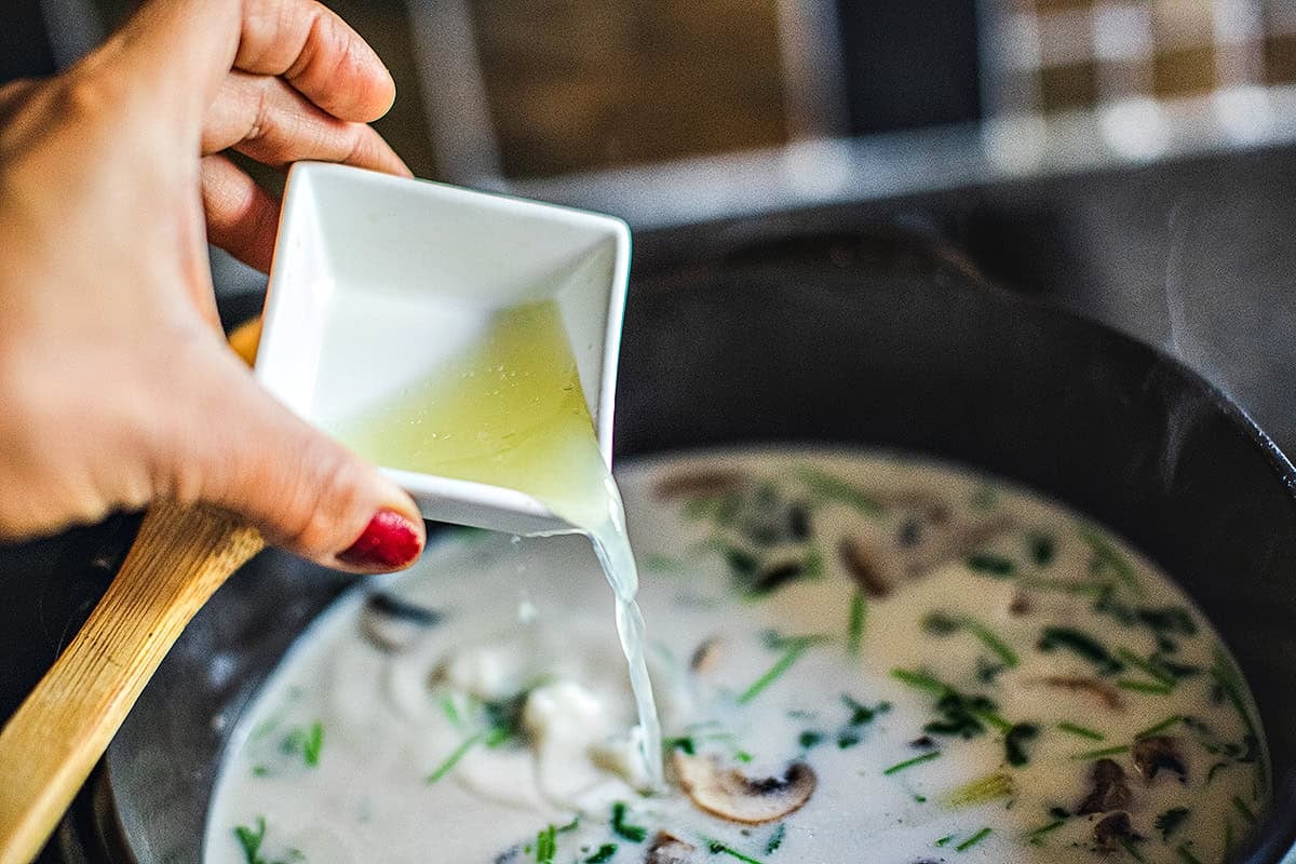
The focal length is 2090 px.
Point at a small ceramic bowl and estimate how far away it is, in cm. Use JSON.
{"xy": [430, 305], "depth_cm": 48.7}
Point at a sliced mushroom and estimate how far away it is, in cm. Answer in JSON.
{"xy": [743, 791], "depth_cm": 50.5}
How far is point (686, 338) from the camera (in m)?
0.60
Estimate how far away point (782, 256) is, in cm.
59.5
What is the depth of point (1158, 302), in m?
0.58
